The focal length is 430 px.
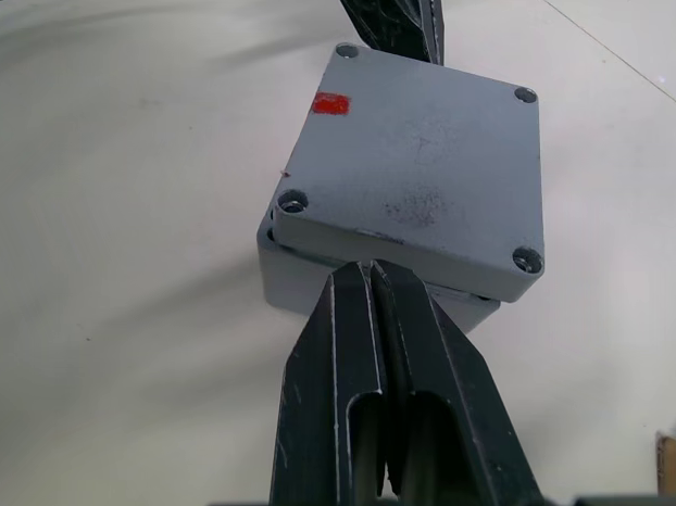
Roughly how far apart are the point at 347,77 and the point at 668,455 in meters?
0.159

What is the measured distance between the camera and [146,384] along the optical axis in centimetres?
12.9

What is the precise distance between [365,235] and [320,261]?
0.068 ft

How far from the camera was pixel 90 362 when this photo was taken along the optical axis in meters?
0.131

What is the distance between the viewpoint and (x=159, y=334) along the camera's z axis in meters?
0.138

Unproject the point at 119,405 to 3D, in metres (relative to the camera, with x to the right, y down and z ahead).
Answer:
(-0.066, 0.046, 0.126)

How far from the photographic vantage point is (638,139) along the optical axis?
21.2cm

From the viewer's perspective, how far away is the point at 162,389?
0.129 metres

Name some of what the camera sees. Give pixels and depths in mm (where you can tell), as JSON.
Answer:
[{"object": "box", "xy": [298, 278]}, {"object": "lid", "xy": [422, 189], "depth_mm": 111}]

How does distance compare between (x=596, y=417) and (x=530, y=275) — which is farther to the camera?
(x=596, y=417)

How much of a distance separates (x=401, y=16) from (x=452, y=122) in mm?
53

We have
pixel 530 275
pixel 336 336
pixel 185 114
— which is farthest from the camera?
pixel 185 114

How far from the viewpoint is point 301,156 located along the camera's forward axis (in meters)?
0.112

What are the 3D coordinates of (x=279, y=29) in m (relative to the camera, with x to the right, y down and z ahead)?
(-0.031, -0.120, 0.226)

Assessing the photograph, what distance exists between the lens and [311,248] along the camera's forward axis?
112mm

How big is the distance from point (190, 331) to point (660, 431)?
0.520ft

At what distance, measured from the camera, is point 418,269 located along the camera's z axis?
0.109 metres

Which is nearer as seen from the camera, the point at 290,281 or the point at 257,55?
the point at 290,281
